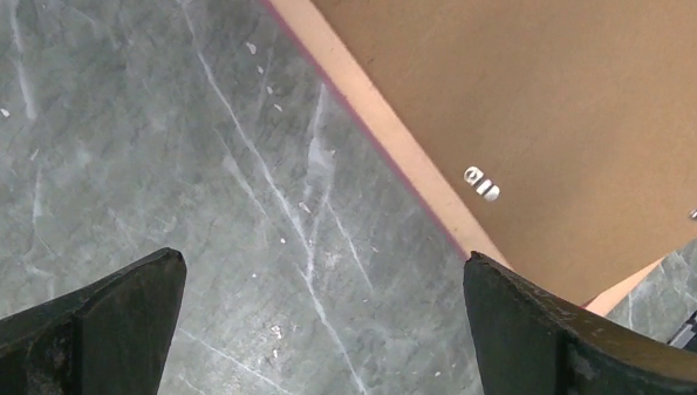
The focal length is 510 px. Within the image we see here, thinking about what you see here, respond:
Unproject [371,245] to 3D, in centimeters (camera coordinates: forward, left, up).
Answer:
(27.3, -1.3, -2.6)

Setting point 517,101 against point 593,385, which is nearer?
point 593,385

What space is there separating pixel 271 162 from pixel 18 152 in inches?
4.42

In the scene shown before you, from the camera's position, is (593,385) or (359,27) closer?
(593,385)

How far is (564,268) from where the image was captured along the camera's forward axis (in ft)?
0.944

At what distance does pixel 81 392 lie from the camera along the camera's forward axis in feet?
0.296

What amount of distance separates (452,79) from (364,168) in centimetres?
6.2

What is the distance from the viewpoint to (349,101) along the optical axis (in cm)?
24.5

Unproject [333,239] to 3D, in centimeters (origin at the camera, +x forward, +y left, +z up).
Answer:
(26.7, 0.8, -2.2)

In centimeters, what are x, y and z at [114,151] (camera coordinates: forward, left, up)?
(23.0, 10.8, 2.1)

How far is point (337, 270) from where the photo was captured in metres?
0.270

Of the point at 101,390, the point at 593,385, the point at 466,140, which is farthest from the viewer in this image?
the point at 466,140

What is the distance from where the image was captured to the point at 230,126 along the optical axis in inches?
9.54

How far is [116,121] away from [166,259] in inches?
4.79

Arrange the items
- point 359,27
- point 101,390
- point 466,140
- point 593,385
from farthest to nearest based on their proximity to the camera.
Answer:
point 466,140
point 359,27
point 101,390
point 593,385

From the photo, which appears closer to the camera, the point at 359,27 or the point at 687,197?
the point at 359,27

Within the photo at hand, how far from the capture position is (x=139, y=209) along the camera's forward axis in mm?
238

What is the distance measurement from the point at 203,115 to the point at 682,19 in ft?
0.767

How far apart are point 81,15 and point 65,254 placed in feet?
0.355

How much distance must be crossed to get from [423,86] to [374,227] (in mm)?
78

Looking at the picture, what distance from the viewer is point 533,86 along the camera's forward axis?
25.1cm

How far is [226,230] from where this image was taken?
0.251m

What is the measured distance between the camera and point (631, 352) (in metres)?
0.076
